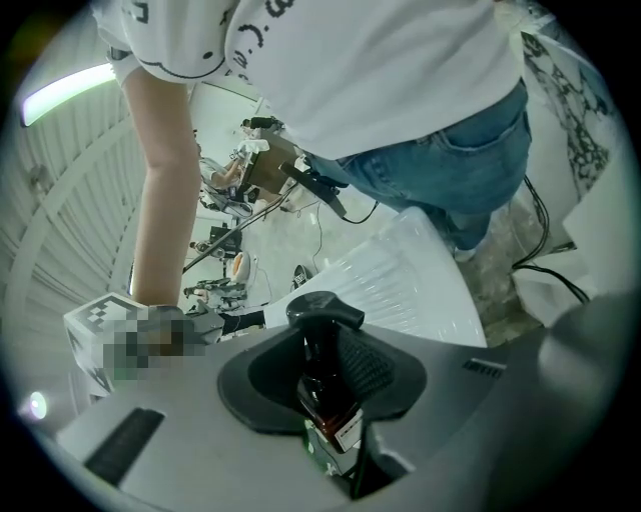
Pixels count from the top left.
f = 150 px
- the spot at pixel (x=384, y=346) further than 100 millimetres from cam
Reply YES or NO.
- NO.
- Kindly provide the distance between the spot at pixel (x=367, y=375) and the spot at pixel (x=263, y=342).
- 58 millimetres.
- Determine whether the spot at pixel (x=287, y=361) is positioned at a distance of less than 40 millimetres from the camera. Reply YES or NO.
- NO.
- Say whether the spot at pixel (x=315, y=328) sits closer to the lens than the spot at pixel (x=367, y=375) does. Reply YES or NO.
- NO.
